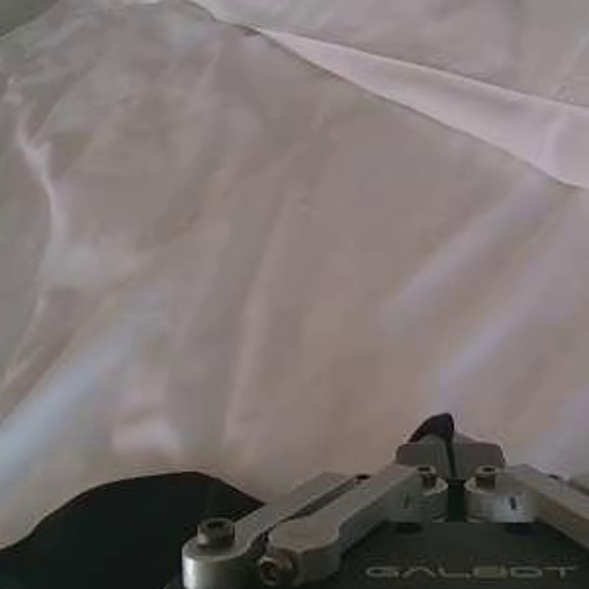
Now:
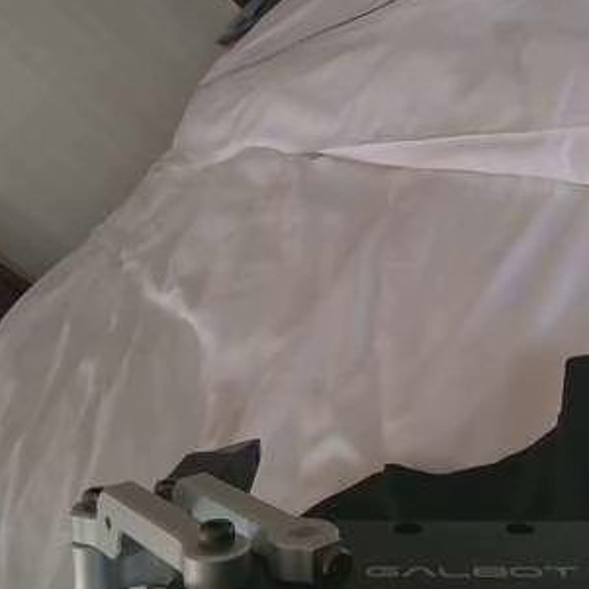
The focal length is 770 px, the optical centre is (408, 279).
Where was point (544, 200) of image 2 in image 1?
[509, 186]
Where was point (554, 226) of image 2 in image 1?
[512, 226]
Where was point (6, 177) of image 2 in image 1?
out of view
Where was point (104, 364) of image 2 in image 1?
out of view
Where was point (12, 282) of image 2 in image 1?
out of view
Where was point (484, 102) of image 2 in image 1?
[465, 31]
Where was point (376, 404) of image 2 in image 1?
[225, 393]
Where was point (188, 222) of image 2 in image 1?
[90, 65]
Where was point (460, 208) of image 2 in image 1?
[400, 160]
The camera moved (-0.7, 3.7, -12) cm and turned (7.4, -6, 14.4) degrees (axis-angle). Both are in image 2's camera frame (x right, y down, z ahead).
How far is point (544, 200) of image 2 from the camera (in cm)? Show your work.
Same point in image 1: (509, 186)
Lens distortion: small
Without the rotation = (509, 186) rotated by (-7.4, 6, -14.4) degrees = (576, 252)
Shift in y = 252 - 200 = 52 px
Pixels from centre = 252 - 279 = -27 px
Depth = (focal length × move down - pixels from centre × move ahead) / shift = (770 × 3.7 - (-27) × (-12)) / 52 = (2849 - 324) / 52 = 2525 / 52 = 48.6 cm
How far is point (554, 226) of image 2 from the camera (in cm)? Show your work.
Same point in image 1: (512, 226)
Lens distortion: small
Without the rotation = (512, 226) rotated by (-7.4, 6, -14.4) degrees = (590, 290)
Shift in y = 290 - 226 = 64 px
Pixels from centre = 290 - 279 = 11 px
Depth = (focal length × move down - pixels from centre × move ahead) / shift = (770 × 3.7 - 11 × (-12)) / 64 = (2849 - (-132)) / 64 = 2981 / 64 = 46.6 cm
